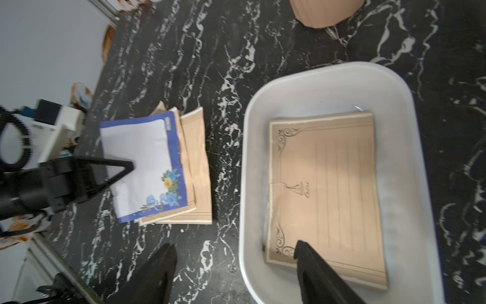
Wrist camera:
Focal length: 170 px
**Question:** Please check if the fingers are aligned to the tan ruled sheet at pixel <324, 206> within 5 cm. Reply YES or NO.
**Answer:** NO.

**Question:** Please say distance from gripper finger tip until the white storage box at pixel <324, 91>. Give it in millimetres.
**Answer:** Around 207 mm.

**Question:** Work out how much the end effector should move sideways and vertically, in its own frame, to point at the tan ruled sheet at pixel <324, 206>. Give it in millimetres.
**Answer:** Right by 110 mm, then down by 61 mm.

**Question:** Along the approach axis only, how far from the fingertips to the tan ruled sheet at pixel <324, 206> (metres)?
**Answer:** Around 0.101 m.

